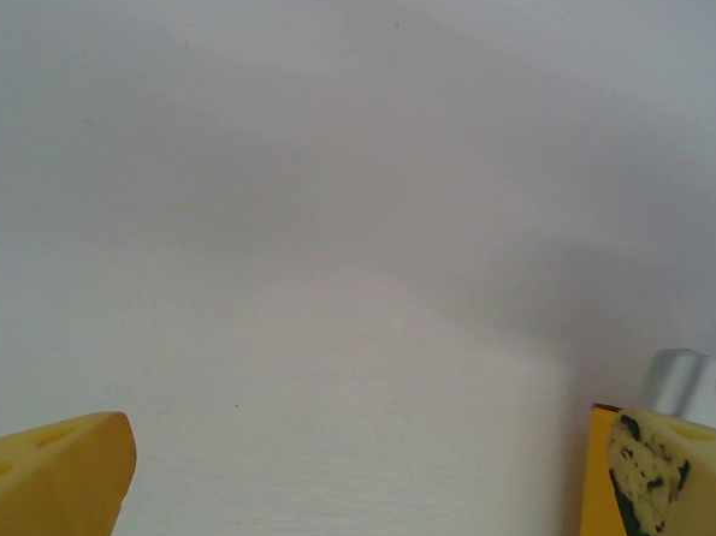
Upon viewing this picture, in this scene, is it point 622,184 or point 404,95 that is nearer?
point 404,95

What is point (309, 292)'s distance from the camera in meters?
0.244

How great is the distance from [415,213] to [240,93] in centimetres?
11.8

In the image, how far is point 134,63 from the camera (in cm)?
24.0

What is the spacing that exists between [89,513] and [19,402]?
14.2 centimetres

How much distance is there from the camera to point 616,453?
0.092m

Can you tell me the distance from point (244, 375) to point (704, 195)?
372 mm

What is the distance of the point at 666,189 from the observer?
35.1 cm

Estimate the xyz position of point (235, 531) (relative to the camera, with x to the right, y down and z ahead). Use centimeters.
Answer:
(-5.4, 11.7, 20.9)

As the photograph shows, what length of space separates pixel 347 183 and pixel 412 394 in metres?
0.120

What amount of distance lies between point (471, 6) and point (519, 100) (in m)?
0.075

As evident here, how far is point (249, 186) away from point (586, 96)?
261 mm

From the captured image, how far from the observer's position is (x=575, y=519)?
265 millimetres

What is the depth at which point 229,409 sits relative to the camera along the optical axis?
0.719 ft

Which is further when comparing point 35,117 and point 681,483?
point 35,117

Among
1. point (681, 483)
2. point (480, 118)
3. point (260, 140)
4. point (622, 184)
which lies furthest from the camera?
point (622, 184)

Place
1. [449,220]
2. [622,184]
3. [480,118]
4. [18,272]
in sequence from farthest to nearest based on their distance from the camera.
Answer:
[622,184]
[480,118]
[449,220]
[18,272]

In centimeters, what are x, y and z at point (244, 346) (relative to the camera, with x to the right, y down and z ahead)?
(-5.4, 3.8, 22.7)

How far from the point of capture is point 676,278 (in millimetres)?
334

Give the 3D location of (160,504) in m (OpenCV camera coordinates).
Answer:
(-0.084, 0.101, 0.202)

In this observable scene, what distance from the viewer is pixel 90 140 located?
22.5cm

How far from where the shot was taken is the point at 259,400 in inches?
8.83

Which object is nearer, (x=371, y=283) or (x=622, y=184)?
(x=371, y=283)
